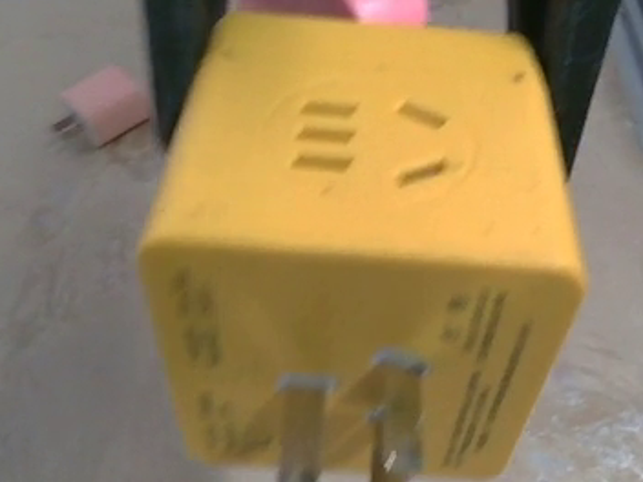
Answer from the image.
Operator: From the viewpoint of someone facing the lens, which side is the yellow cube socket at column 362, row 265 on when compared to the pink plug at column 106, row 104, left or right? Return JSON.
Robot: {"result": "left"}
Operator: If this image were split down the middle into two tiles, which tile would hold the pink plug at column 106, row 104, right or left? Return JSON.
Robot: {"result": "left"}
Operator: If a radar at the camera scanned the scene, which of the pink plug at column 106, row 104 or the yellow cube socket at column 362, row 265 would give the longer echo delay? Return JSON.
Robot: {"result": "the pink plug"}
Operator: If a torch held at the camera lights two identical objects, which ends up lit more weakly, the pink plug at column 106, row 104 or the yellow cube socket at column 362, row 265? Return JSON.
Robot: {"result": "the pink plug"}
